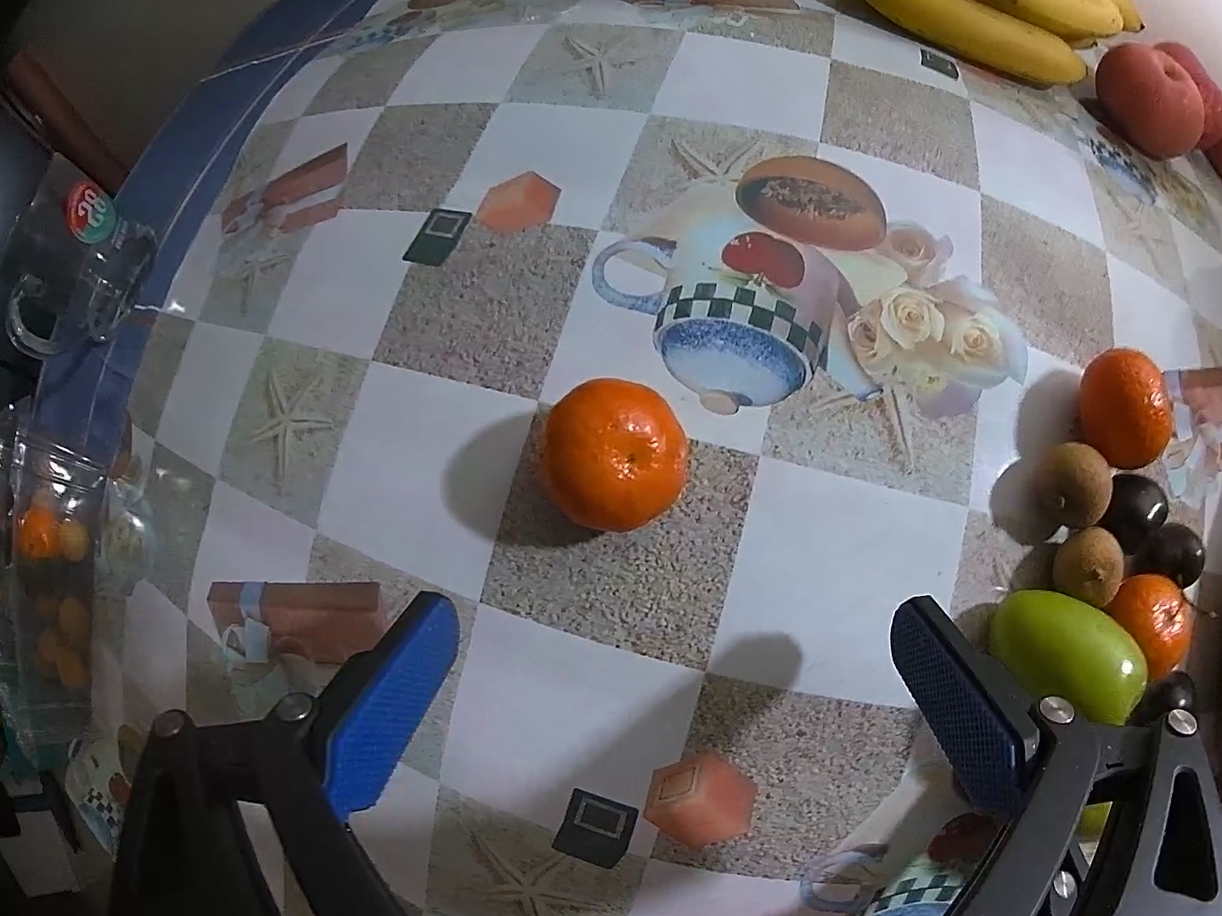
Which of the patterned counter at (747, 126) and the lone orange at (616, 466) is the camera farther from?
the patterned counter
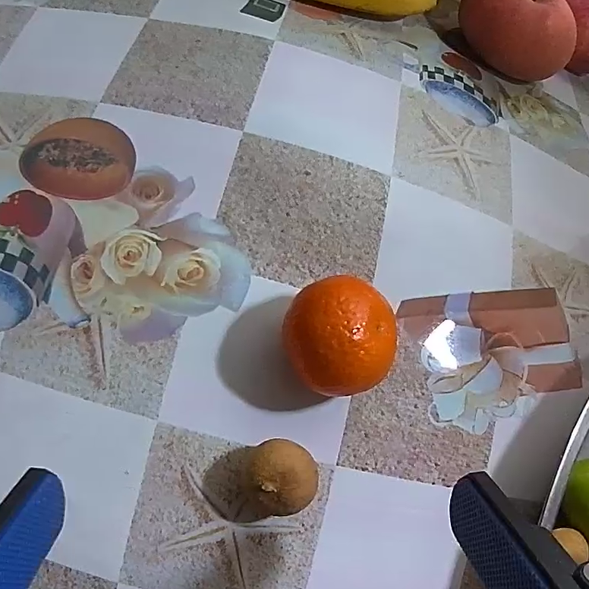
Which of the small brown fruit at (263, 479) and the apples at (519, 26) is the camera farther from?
the apples
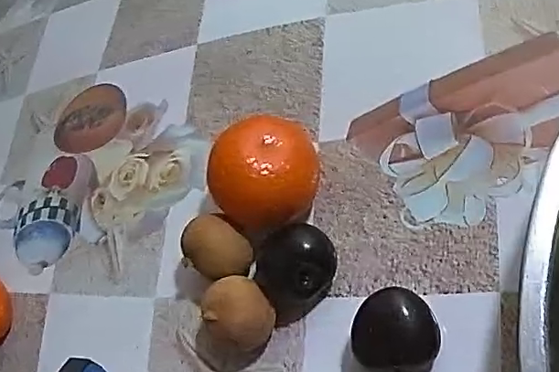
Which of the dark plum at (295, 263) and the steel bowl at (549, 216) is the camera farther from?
the dark plum
